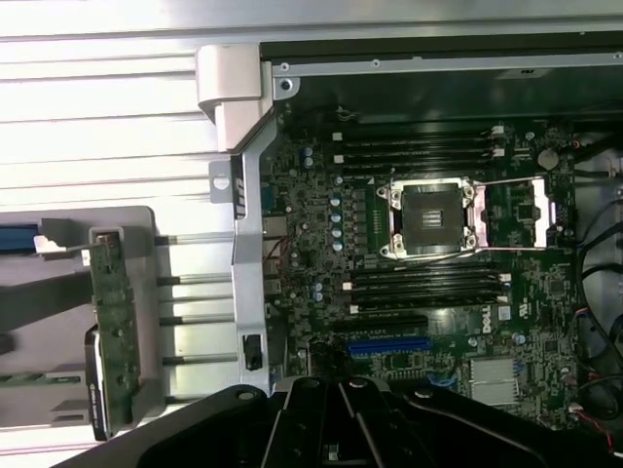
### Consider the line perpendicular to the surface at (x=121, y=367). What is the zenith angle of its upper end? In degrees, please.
89 degrees

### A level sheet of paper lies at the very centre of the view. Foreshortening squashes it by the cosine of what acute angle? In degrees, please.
2 degrees

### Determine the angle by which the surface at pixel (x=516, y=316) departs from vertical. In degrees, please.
89 degrees

